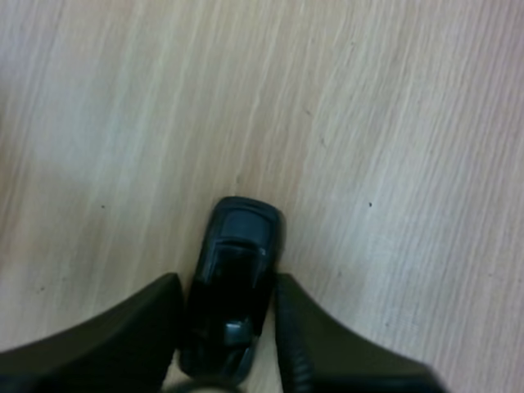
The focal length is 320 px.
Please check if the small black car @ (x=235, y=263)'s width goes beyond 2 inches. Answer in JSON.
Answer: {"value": false}
